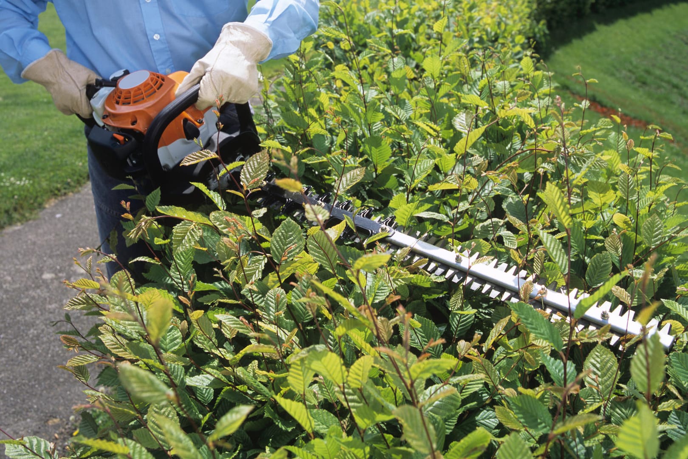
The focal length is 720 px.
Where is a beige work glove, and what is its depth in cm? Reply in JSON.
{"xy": [229, 66], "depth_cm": 139.4}
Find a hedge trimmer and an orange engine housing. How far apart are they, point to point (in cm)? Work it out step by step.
Hedge trimmer: pixel (187, 128), depth ~ 137.5 cm
Orange engine housing: pixel (147, 104), depth ~ 139.4 cm
Difference in the image plane ~ 9.5 cm
Depth difference = 139.4 - 137.5 = 1.9 cm
Distance = sqrt(difference in the image plane**2 + depth difference**2) = sqrt(9.5**2 + 1.9**2) = 9.7 cm
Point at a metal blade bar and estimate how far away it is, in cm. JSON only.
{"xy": [481, 270], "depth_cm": 112.8}
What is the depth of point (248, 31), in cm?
145.9
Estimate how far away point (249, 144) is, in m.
1.394
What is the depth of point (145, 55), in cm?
163.9
